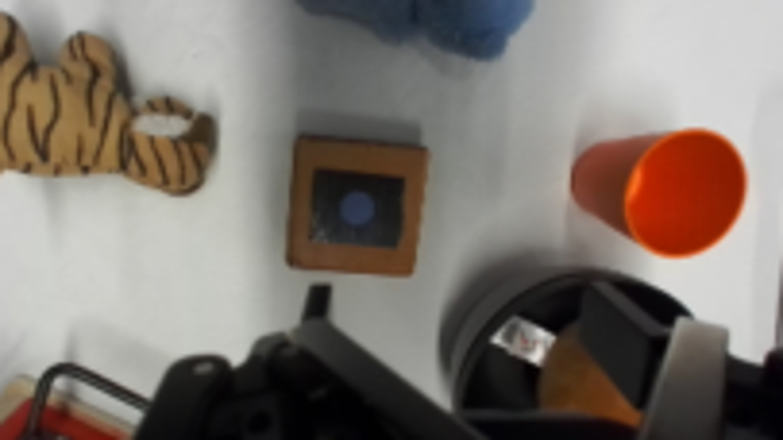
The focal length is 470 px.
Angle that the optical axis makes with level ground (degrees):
76
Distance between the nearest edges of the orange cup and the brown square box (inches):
4.7
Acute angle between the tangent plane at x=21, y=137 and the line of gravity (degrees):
74
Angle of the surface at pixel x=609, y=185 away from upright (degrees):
8
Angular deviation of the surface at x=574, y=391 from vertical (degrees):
26
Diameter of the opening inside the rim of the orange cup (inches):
2.8
